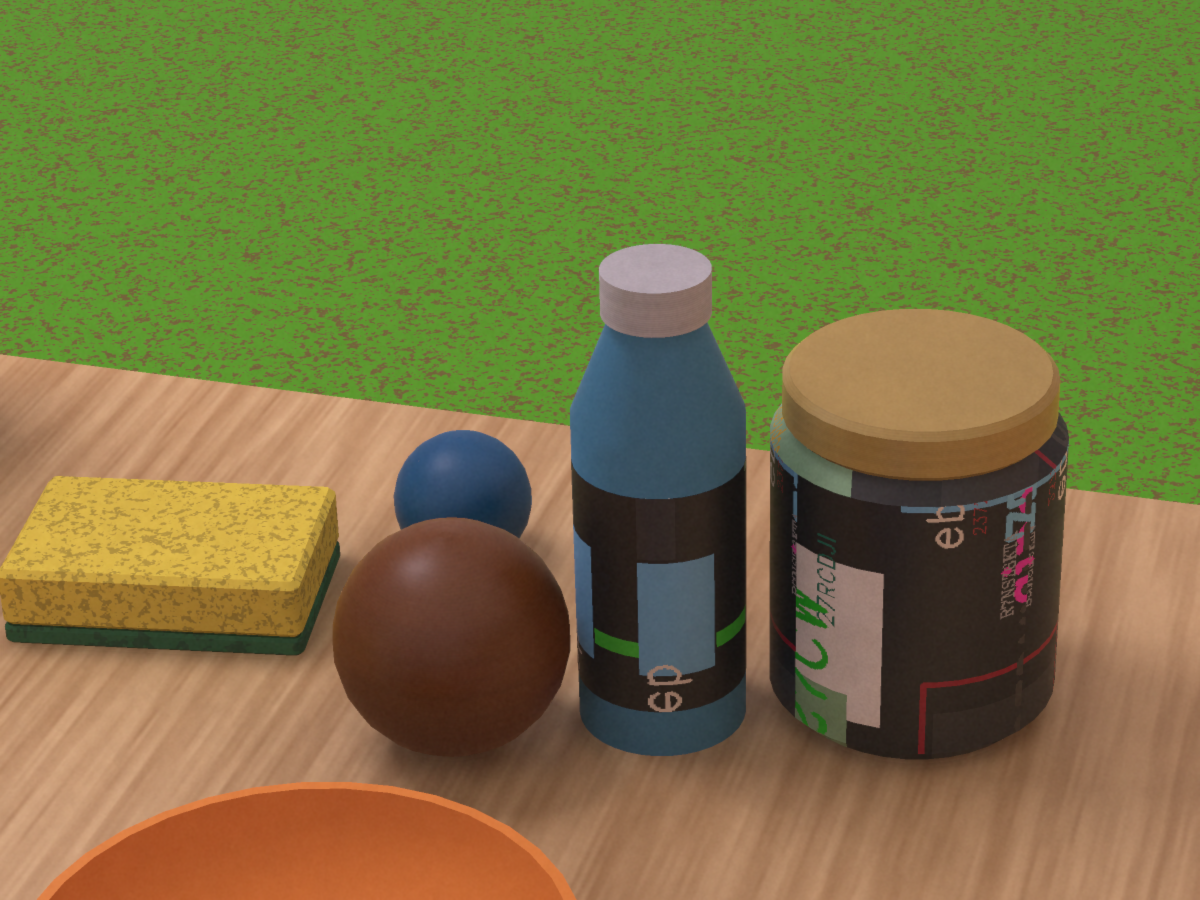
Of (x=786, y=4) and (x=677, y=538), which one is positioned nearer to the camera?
(x=677, y=538)

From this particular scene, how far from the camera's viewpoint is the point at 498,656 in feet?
2.66

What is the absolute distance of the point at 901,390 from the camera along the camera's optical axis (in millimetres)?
808

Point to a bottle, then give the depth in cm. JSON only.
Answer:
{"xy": [659, 513], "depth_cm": 80.6}

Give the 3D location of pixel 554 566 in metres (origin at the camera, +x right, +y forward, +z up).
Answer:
(-0.014, 0.935, -0.036)

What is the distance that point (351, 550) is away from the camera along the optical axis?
0.95 metres

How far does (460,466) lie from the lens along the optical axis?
912mm

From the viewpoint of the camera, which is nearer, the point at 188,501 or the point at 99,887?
the point at 99,887

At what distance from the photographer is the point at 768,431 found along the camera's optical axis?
244.5 cm

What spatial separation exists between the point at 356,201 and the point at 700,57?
0.48 metres

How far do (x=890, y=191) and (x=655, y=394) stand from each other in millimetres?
2080

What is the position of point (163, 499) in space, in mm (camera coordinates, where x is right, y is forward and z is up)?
(-135, 927, -15)

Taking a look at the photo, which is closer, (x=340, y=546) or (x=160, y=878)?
(x=160, y=878)

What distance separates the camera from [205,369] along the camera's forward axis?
256.4 cm

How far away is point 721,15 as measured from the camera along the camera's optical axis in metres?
3.25

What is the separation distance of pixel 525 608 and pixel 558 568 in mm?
118

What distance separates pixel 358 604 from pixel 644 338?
0.11 meters

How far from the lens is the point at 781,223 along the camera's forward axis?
9.153ft

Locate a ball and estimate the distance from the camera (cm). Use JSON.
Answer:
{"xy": [464, 482], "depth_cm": 91.0}
